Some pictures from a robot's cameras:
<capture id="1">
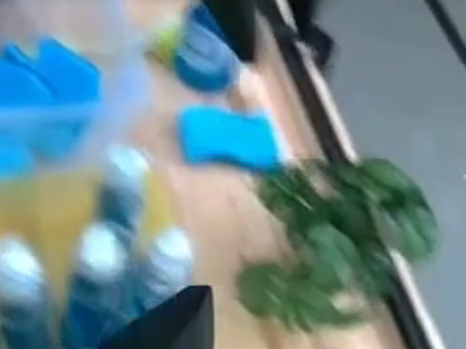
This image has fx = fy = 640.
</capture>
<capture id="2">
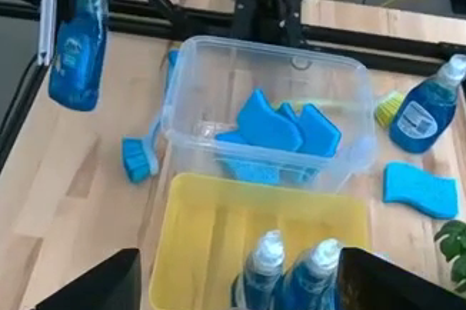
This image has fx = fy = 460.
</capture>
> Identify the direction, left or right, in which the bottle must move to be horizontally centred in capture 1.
Right
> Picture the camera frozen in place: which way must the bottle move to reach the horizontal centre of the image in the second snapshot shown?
Left
